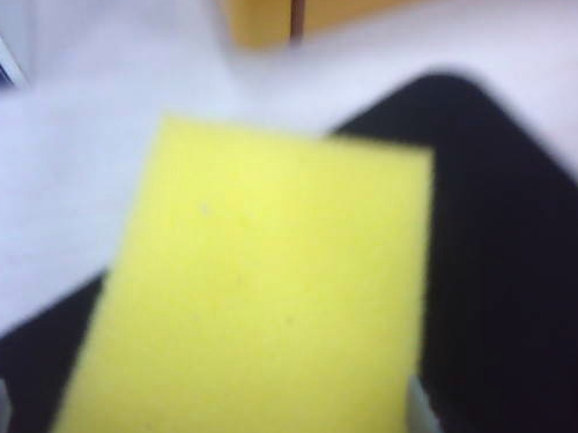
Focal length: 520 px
Q: lateral offset of the sponge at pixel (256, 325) from the end effector's fingertips.
0.010m right

Along the line the hand is pointing, how far ahead of the fingertips does the sponge lie?
A: 0.033m
B: 0.066m
C: 0.017m
C

